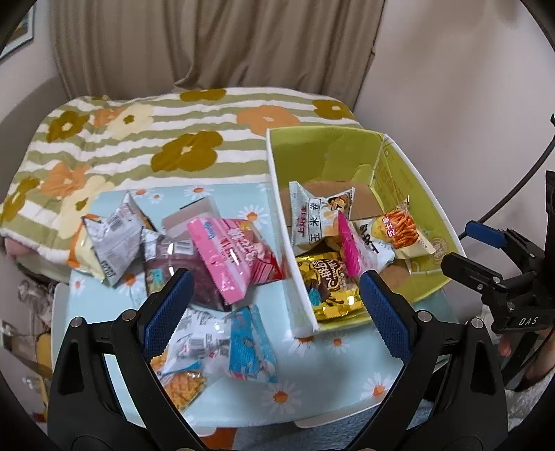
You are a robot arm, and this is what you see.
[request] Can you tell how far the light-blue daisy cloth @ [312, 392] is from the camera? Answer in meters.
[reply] 0.215 m
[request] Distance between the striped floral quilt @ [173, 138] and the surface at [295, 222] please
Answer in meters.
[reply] 0.742 m
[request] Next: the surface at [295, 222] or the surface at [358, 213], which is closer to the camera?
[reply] The surface at [295, 222]
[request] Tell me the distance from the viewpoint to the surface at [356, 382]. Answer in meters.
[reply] 0.224 m
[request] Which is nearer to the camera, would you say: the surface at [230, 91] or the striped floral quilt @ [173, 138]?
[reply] The striped floral quilt @ [173, 138]
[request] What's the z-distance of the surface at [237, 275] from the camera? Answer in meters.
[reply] 0.244 m
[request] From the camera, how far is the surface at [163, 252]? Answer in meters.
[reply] 0.241 m
